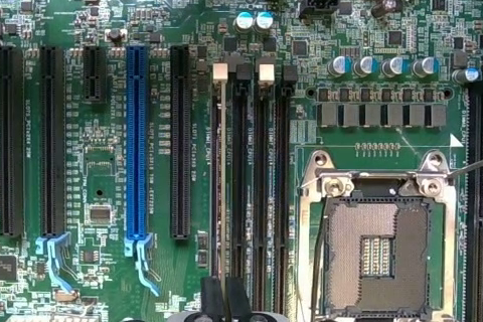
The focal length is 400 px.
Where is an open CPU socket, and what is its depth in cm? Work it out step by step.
Position in the image: (378, 248)
Endpoints: (296, 249), (456, 251)
Span in pixels = sqrt((456 - 296)^2 + (251 - 249)^2) = 160 px
True span: about 7.9 cm
Depth = focal length * true span / span in pixels = 400 * 7.9 / 160 = 19.8 cm
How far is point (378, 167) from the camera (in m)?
0.191
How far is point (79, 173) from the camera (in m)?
0.194
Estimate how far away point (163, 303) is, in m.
0.194
